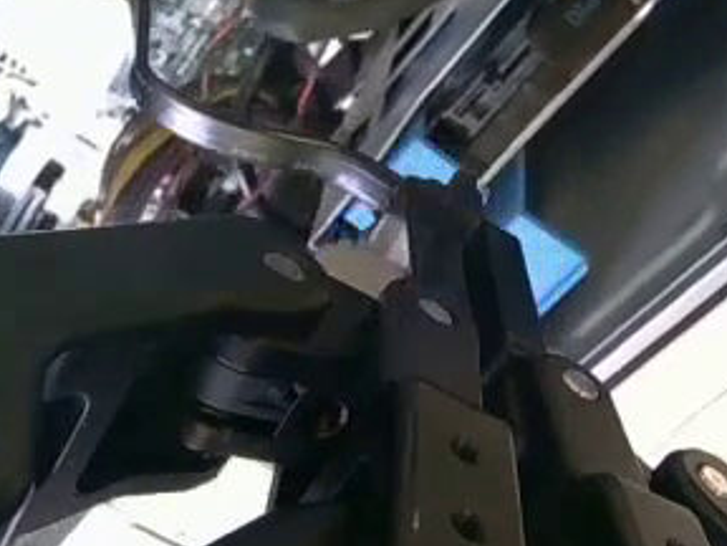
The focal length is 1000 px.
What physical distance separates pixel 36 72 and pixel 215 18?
0.07m

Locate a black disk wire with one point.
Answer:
(145, 77)

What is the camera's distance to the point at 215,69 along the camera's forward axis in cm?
32.8

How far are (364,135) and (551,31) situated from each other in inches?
2.32

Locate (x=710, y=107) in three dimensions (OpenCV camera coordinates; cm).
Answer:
(9.0, -4.3, 25.5)

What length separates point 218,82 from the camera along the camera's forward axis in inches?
12.51

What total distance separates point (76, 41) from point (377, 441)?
0.30 metres

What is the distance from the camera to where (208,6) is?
1.148ft

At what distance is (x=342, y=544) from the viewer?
0.09 m

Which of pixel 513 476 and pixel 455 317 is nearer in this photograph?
pixel 513 476

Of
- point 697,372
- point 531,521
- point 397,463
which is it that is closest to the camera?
point 397,463

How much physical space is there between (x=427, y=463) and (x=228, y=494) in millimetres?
199

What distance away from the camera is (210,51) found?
346 millimetres

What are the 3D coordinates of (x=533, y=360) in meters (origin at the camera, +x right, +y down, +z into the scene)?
(0.022, 0.011, 0.127)

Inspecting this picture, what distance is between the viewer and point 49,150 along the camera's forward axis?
390 mm

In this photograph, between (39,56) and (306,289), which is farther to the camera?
(39,56)

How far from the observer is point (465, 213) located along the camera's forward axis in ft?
0.51

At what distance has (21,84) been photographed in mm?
375
